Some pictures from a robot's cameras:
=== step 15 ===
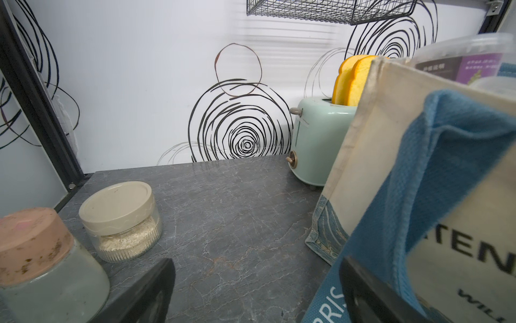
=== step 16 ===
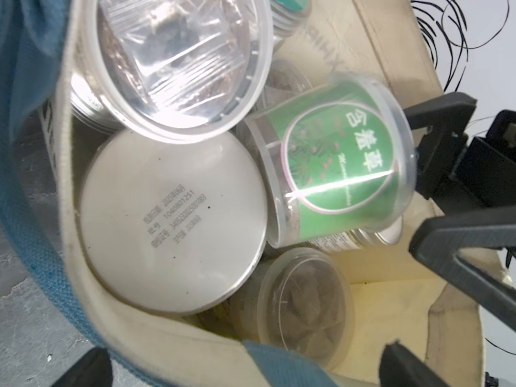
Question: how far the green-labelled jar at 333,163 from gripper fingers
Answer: 91 millimeters

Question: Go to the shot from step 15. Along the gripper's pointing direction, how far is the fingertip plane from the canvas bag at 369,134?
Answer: 98 millimeters

